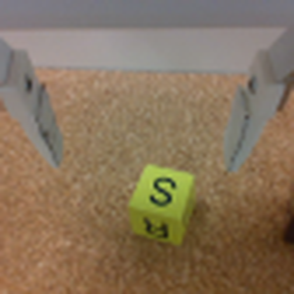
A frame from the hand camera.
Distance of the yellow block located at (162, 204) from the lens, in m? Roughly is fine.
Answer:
0.22 metres
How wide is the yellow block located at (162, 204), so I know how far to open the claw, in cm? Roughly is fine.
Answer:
3 centimetres
